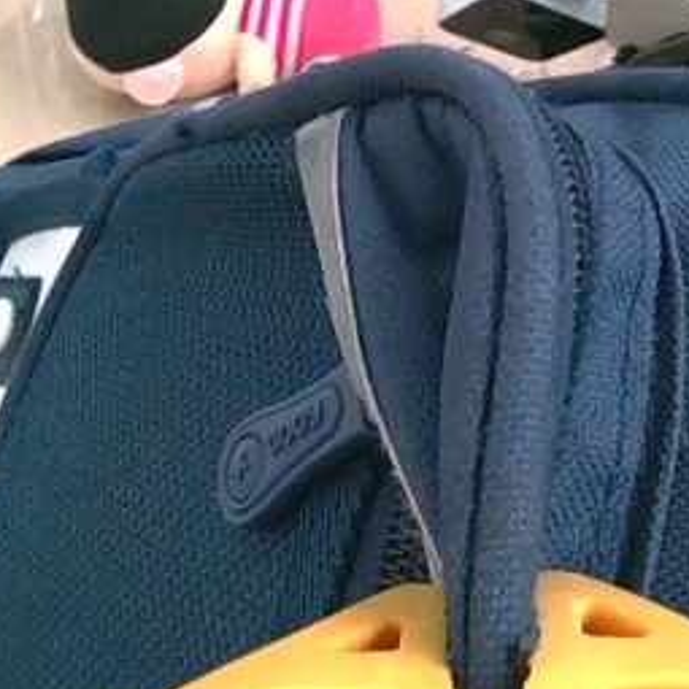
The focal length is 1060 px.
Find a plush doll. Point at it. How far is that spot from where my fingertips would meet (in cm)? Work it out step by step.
Where the fingertips would meet: at (484, 626), depth ≈ 9.4 cm
Plush doll: at (171, 20), depth ≈ 57.3 cm
Ahead = object depth − fingertip depth = 57.3 − 9.4 = 47.9 cm
Right of the fingertips ≈ -16.6 cm
Down from the fingertips ≈ -15.5 cm
Distance = √(ahead² + right² + down²) = √(47.9² + (-16.6)² + (-15.5)²) = 53.0 cm
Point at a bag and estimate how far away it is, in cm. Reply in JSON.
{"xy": [393, 317], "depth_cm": 10.7}
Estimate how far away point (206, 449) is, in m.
0.125
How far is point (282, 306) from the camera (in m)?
0.127
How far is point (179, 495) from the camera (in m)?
0.125
